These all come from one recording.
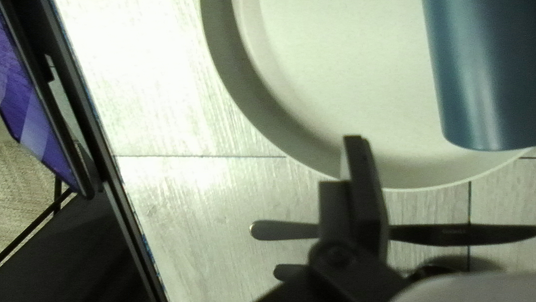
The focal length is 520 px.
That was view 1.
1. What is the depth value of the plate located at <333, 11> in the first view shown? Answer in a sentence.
The depth is 13.7 in.
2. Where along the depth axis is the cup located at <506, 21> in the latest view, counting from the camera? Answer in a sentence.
It's about 9.7 in away.
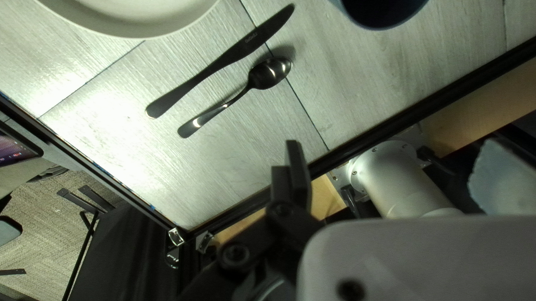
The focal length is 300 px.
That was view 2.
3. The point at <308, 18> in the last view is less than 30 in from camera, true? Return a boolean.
true
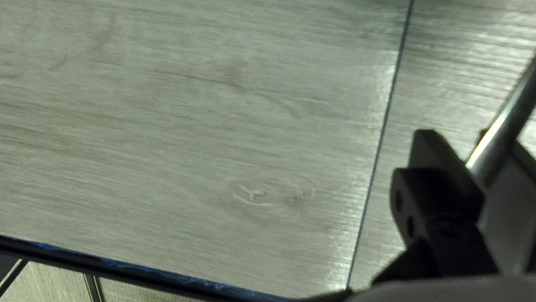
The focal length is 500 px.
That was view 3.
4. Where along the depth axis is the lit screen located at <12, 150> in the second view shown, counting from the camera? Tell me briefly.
Maybe 16.4 in.
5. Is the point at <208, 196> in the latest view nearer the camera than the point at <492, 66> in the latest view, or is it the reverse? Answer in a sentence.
The point at <492, 66> in the latest view is closer.
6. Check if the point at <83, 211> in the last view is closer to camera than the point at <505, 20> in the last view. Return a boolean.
false
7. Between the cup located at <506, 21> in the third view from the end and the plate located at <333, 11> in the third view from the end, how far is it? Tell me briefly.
~5.0 in
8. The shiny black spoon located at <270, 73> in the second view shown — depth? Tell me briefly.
Close to 15.7 in.
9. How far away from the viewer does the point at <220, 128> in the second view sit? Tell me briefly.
About 18.0 in from the camera.
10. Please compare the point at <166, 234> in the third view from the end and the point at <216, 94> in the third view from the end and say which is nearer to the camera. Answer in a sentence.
The point at <216, 94> in the third view from the end is nearer.
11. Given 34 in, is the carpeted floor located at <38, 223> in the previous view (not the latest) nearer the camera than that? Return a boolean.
false
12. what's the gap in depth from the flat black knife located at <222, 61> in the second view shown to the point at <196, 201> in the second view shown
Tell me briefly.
by 5.7 in
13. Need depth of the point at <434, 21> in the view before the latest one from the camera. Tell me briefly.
16.5 in.
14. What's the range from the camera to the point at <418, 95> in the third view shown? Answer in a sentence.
It's roughly 7.7 in from the lens.
